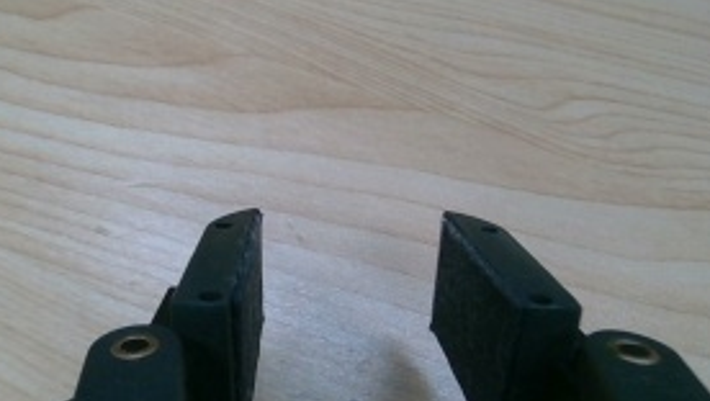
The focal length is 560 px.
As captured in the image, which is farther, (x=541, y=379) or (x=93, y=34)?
(x=93, y=34)

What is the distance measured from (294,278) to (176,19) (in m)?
0.099

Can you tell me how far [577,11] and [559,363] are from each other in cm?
15.9

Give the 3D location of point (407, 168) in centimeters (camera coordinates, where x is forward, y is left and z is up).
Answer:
(14.9, -1.3, 0.8)

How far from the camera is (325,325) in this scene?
0.120 meters

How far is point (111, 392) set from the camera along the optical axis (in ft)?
0.192

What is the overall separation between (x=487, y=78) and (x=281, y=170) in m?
0.072

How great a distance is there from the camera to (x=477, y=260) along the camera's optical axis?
0.289 ft

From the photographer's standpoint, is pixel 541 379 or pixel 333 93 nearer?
pixel 541 379

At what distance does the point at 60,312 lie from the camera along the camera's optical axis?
0.371 feet

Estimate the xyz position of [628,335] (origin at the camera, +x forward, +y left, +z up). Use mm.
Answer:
(75, -36, -18)

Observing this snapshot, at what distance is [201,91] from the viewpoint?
157 millimetres

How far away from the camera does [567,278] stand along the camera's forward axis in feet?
0.446

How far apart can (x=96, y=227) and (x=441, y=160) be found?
0.089 m

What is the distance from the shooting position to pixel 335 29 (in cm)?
18.0

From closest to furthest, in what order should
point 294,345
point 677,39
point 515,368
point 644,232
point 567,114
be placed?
point 515,368
point 294,345
point 644,232
point 567,114
point 677,39

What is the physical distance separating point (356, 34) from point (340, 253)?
8.1cm

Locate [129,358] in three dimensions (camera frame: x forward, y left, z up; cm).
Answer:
(6.4, 2.7, -1.9)

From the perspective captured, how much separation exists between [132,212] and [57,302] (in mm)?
27

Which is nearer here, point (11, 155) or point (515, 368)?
point (515, 368)

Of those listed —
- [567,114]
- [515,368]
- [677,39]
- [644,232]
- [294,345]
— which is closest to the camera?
[515,368]

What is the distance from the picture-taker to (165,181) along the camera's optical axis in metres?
0.137

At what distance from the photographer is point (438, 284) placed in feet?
0.345
